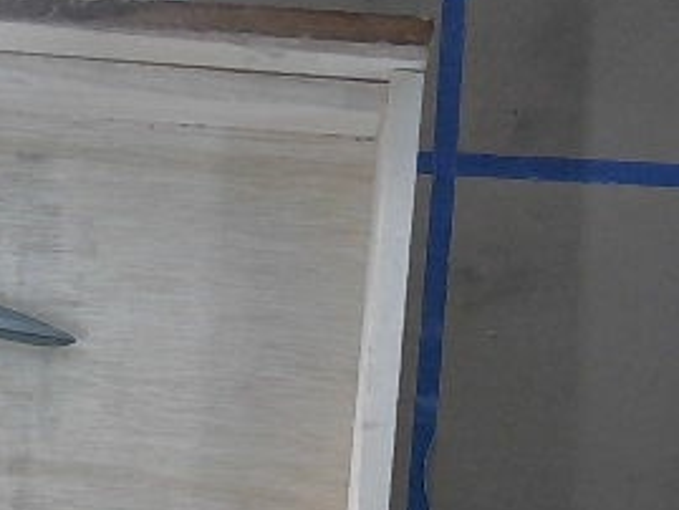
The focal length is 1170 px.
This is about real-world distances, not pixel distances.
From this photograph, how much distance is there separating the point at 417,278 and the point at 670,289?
107 millimetres

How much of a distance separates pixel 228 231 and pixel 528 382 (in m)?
0.18

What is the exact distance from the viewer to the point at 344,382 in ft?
1.27

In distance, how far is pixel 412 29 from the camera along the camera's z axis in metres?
0.34

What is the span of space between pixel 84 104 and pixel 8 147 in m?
0.03

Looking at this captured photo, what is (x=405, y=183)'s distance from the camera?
0.36 meters

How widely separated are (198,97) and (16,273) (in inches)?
3.42

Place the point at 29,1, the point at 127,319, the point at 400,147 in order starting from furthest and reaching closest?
the point at 127,319 > the point at 400,147 > the point at 29,1

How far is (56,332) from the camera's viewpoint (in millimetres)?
383

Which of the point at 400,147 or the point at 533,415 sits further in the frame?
the point at 533,415

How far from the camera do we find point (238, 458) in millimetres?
384

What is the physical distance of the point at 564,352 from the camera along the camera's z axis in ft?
1.67

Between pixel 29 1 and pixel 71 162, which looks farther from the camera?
pixel 71 162

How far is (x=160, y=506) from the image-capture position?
0.38 metres

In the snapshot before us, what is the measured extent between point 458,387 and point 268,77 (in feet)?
0.64

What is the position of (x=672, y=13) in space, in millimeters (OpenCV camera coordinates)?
(138, -100, 505)

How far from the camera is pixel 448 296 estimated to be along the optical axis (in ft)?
1.66

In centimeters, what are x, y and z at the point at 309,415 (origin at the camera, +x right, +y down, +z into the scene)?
(-1.0, 5.3, 38.6)

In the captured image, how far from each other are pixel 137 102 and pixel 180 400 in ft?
0.32

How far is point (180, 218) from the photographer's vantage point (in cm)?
39.3

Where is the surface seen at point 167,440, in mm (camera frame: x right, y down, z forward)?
(-57, 62, 384)

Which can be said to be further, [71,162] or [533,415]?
[533,415]

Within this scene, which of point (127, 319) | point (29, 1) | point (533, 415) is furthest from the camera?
point (533, 415)
